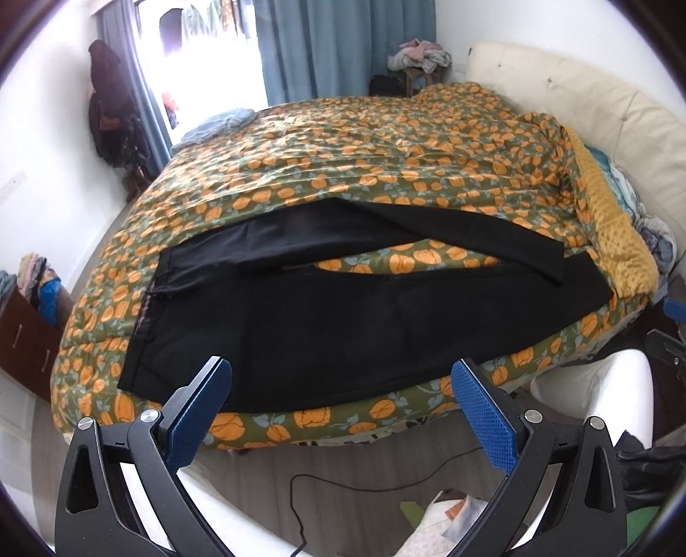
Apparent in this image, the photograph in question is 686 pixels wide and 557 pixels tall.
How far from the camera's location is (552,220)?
0.480m

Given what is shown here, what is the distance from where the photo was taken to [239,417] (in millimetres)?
288

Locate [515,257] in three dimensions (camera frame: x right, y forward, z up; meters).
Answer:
(0.328, 0.414, 0.049)

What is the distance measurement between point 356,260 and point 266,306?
0.164 m

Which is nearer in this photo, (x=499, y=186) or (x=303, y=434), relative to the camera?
(x=303, y=434)

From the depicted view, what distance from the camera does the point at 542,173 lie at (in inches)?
24.18

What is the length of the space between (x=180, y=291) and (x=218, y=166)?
0.606 meters

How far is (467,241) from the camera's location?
0.453 metres

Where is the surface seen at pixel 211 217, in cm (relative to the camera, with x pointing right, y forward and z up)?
(-31.0, 57.3, 16.1)

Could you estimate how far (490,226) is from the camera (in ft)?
1.578

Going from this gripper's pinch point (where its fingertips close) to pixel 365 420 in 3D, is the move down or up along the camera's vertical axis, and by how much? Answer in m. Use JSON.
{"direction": "down", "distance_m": 0.131}

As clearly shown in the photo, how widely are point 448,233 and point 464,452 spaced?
62.3 cm

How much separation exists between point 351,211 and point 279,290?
241mm

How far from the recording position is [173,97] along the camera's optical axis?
2.040 m

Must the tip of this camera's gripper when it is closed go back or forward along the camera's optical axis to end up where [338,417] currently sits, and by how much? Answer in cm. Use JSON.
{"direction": "forward", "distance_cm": 15.7}

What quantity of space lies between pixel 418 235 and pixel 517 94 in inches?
47.35

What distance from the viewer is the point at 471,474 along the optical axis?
1.777ft

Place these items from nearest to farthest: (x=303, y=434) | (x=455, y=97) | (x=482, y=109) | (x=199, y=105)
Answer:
(x=303, y=434)
(x=482, y=109)
(x=455, y=97)
(x=199, y=105)

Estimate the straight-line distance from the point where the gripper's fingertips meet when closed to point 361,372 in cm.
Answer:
19.6

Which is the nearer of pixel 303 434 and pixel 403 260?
pixel 303 434

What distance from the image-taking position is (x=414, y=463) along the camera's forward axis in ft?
1.956

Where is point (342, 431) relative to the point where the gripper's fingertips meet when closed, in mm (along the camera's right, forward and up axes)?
(4, 158, -147)

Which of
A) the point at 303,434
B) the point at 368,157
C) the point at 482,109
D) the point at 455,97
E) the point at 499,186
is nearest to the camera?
the point at 303,434

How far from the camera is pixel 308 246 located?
0.453 m

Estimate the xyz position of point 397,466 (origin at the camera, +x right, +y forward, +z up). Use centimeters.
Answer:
(16.1, 59.7, -51.2)

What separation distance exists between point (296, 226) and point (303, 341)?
0.262 m
